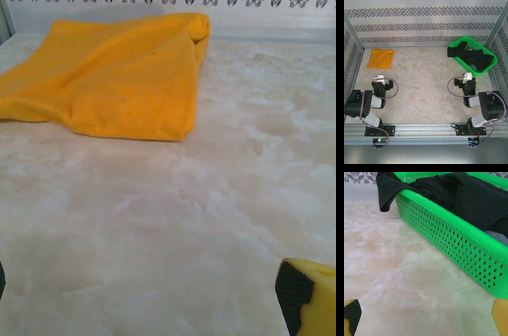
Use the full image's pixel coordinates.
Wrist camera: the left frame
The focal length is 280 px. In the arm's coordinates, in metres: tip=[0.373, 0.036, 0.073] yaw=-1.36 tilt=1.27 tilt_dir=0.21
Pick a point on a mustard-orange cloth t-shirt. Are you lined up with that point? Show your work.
Mustard-orange cloth t-shirt: at (106, 77)
Spot straight below the gripper: (137, 328)
Gap right in the image ≈ -0.028 m
Gap up in the image ≈ 0.179 m
Image right, in the arm's axes = (cos(yaw), sin(yaw)) = (cos(-1.36), sin(-1.36)) = (0.209, -0.978)
Image up, in the arm's axes = (-sin(yaw), cos(yaw)) = (0.978, 0.209)
Move = gap right × image right + gap up × image up = -0.028 × (0.209, -0.978) + 0.179 × (0.978, 0.209) = (0.169, 0.065) m
Target = tip + move = (0.373, 0.036) + (0.169, 0.065) = (0.542, 0.101) m
Length of the move = √(0.169² + 0.065²) = 0.181 m
Lined up (within 0.02 m)? 0.181 ≥ 0.02, so no
